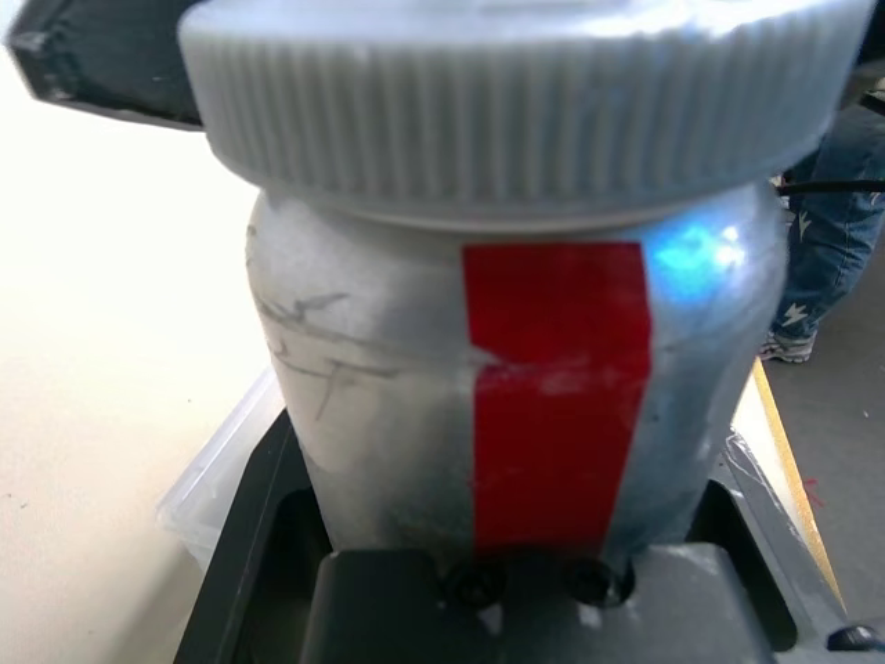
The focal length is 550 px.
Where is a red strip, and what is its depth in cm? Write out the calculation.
Position in the image: (557, 310)
Endpoints: (475, 399), (642, 395)
Size in the image = sqrt((642 - 475)**2 + (399 - 395)**2) = 167 px
Physical size ~ 1.6 cm
Depth = focal length * physical size / size in the image = 550 * 1.6 / 167 = 5.3 cm
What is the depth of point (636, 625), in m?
0.055
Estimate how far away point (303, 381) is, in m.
0.060
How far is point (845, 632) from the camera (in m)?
0.061
